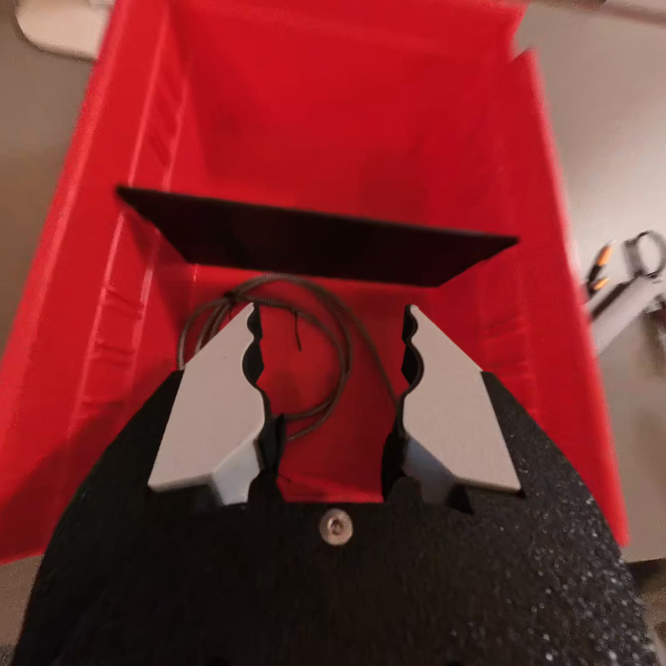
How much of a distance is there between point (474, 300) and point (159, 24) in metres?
0.239

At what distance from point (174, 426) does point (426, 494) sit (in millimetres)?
66

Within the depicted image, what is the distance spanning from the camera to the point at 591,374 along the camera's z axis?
0.115m

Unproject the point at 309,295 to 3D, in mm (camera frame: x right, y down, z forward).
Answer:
(-18, -29, 212)

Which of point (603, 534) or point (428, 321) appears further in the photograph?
point (428, 321)

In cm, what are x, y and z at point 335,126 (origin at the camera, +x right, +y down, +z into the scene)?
(0.2, -17.0, 23.1)

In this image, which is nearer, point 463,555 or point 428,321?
point 463,555

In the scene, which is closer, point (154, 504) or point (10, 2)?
point (154, 504)

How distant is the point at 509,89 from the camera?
0.547ft

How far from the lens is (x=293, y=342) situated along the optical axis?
0.666 ft

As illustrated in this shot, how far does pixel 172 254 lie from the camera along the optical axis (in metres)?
0.170

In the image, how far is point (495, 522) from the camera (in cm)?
5.4

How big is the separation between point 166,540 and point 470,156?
251 mm

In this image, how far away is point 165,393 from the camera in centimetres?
8.1

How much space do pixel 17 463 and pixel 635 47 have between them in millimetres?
664

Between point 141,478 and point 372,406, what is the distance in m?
0.158

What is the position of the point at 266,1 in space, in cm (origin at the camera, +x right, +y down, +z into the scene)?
(-3.9, -19.5, 16.4)

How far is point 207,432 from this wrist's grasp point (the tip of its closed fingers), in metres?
0.097

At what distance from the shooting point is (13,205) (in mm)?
199

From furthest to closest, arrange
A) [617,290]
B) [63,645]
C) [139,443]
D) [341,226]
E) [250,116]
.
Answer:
[617,290] > [250,116] > [341,226] > [139,443] > [63,645]

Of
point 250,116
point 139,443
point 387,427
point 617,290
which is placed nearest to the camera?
point 139,443

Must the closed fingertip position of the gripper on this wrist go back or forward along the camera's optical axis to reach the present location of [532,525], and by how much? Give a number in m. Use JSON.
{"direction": "back", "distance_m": 0.098}

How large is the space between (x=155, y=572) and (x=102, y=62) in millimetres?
181

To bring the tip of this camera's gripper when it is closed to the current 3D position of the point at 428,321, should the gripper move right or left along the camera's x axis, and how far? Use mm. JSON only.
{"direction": "right", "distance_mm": 39}

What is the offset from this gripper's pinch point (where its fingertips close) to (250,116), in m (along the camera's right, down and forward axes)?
(-0.065, -0.156, 0.068)

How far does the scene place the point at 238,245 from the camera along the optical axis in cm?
16.6

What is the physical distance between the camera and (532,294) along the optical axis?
0.468ft
